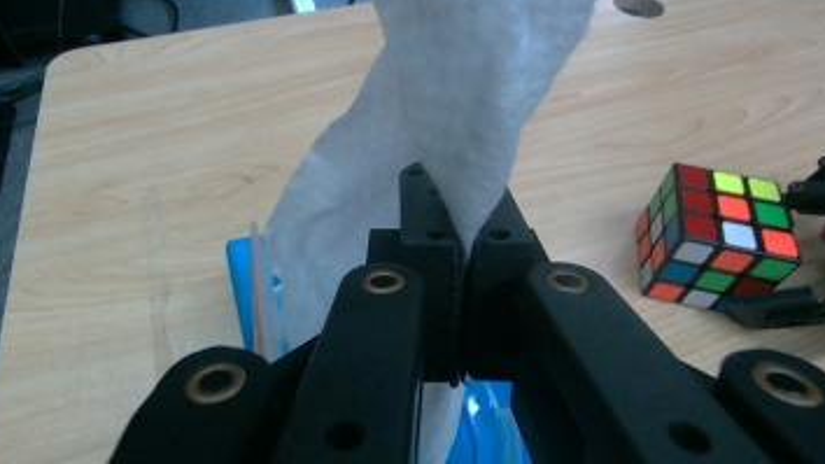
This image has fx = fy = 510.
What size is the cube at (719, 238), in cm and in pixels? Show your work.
Actual size ≈ 7.4 cm
Opposite edges: (707, 306), (731, 173)
Size in pixels = √((731 − 707)² + (306 − 173)²) = 135 px
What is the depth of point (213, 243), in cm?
30.9
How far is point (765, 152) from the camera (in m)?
0.370
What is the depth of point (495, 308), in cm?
8.1
